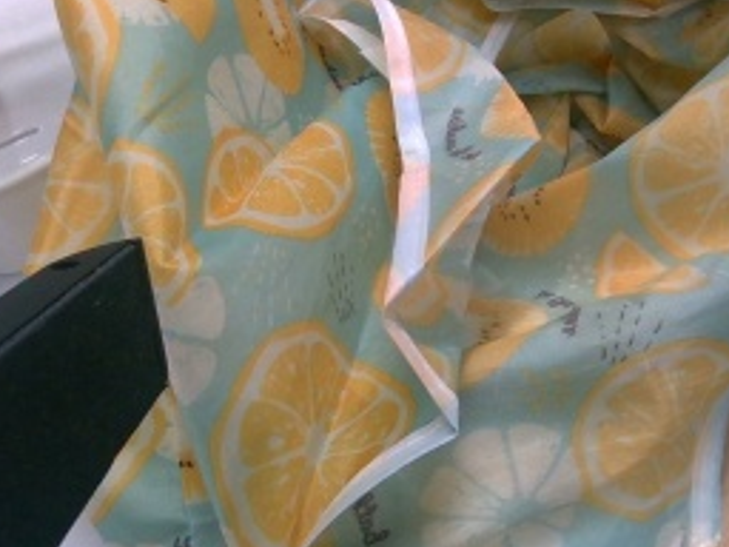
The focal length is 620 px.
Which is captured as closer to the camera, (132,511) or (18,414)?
(18,414)

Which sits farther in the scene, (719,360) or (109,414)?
(719,360)

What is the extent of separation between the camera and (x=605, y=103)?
0.24m

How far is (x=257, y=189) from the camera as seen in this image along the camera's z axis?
144 mm

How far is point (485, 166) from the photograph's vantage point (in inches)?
5.59

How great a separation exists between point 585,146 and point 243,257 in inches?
6.51

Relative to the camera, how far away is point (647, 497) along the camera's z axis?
0.14 meters

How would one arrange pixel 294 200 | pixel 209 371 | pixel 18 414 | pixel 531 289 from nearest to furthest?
pixel 18 414
pixel 209 371
pixel 294 200
pixel 531 289

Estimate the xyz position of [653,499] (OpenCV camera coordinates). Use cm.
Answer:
(7.1, 5.6, 14.5)

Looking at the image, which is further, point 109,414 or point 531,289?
point 531,289

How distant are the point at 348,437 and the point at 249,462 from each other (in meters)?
0.03

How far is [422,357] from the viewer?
12.4cm

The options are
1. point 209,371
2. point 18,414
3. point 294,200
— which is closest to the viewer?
point 18,414

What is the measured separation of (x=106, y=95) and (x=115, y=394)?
0.08 meters

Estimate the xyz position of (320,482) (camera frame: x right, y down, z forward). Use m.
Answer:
(-0.009, 0.045, 0.135)

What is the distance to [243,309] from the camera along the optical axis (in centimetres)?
12.7

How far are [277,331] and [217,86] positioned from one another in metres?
0.06

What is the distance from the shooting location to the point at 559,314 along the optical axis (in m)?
0.15

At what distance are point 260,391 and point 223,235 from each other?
0.03 metres

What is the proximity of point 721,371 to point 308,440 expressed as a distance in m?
0.10

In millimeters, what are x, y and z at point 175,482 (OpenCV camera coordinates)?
(-39, 44, 133)

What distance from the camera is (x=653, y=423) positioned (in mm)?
141

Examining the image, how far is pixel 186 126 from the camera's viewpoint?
0.14 metres
